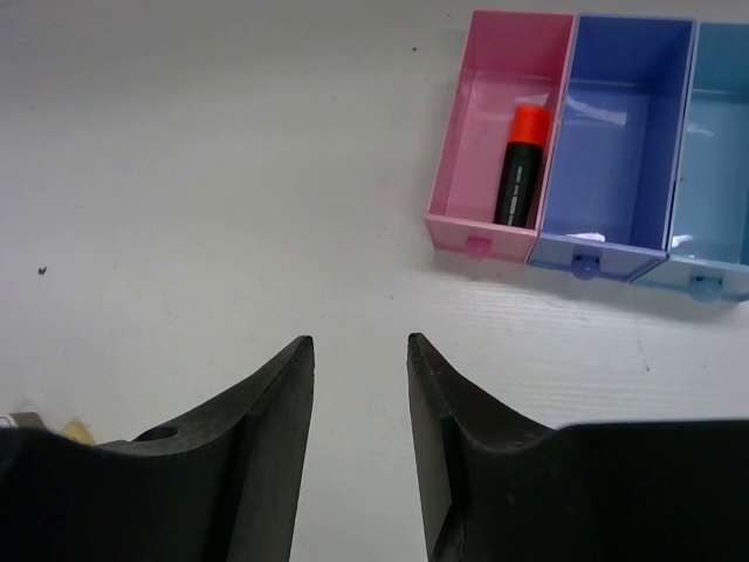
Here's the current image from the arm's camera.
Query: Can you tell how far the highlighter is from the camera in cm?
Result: 35.8
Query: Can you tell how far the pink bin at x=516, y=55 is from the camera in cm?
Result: 36.3
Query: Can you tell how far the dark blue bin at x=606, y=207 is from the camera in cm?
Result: 35.2
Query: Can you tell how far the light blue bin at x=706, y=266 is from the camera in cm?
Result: 26.7
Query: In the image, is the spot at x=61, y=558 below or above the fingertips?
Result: Below.
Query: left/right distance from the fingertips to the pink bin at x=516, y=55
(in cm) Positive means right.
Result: 11.7
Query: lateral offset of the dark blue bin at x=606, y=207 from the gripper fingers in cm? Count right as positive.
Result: 18.2
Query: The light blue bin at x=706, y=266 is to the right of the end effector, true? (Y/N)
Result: Y.
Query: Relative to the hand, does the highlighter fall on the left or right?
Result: right
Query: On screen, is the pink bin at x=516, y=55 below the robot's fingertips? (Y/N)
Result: N.
